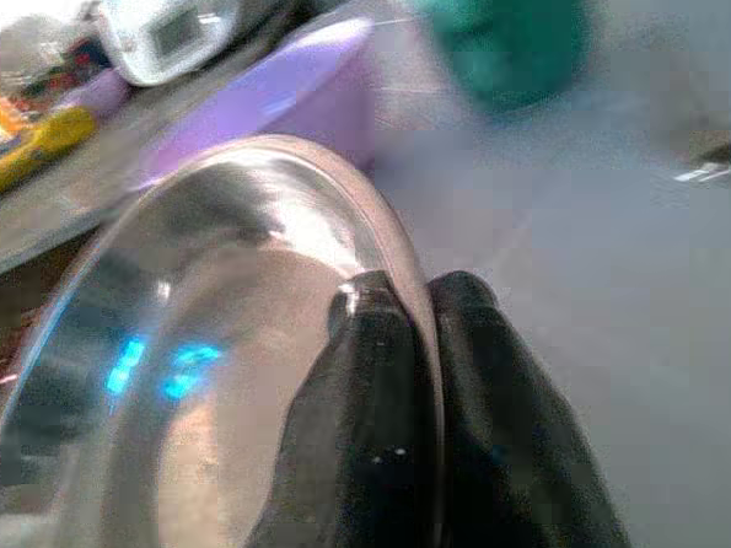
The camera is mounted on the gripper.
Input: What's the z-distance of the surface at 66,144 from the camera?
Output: About 93.1 cm from the camera.
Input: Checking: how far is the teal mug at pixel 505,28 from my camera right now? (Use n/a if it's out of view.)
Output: Depth: 19.5 cm.
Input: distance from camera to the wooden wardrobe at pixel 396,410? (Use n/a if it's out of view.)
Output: n/a
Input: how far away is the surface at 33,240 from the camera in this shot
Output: Maybe 61.0 cm.
